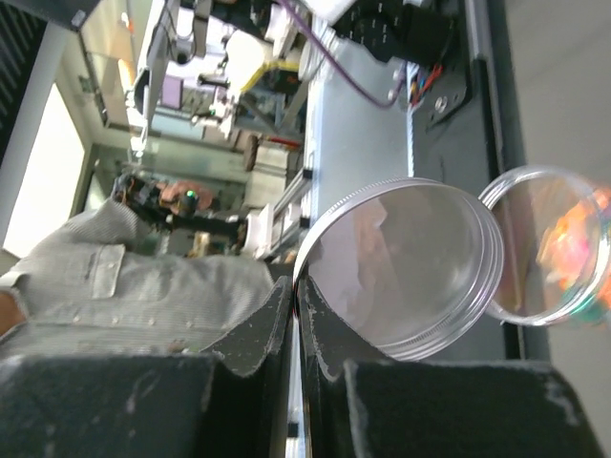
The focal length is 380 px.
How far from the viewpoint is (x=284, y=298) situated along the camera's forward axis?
0.11 m

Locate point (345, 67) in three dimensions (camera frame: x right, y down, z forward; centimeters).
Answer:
(8.3, -34.5, 77.9)

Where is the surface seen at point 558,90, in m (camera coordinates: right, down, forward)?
(0.203, -0.114, 0.296)

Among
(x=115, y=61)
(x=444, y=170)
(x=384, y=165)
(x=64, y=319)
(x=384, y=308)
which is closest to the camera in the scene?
(x=384, y=308)

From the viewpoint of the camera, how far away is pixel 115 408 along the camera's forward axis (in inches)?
1.22

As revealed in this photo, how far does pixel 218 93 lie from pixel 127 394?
3.75m

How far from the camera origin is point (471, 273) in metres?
0.18

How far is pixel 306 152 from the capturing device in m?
0.95

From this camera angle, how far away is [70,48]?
4259mm

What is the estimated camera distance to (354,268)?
0.17 meters

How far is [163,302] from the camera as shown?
929 mm

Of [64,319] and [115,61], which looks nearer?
[64,319]

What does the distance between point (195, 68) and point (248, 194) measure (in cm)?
217.5

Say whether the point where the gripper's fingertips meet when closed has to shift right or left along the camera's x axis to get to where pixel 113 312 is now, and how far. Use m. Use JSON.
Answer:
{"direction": "left", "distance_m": 0.455}

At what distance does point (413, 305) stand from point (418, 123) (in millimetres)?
351

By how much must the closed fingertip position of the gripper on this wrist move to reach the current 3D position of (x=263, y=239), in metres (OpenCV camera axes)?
(-0.118, 0.000, 0.930)

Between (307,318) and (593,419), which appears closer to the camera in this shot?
(307,318)

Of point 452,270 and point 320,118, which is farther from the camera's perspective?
point 320,118

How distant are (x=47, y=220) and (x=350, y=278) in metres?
4.95

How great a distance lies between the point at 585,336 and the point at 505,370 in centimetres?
28.3

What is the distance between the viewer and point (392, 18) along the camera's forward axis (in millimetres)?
390

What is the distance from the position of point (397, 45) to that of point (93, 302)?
0.86 meters

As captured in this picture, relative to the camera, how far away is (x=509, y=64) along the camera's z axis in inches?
13.99

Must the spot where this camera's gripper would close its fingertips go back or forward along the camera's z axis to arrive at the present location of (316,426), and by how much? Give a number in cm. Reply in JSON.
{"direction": "back", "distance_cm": 9.3}

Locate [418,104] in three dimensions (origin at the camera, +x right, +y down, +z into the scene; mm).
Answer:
(146, -165, 482)

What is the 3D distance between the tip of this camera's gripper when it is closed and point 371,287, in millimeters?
45

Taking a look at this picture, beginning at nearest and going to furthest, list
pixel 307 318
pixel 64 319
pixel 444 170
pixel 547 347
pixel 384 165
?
pixel 307 318 < pixel 547 347 < pixel 444 170 < pixel 384 165 < pixel 64 319
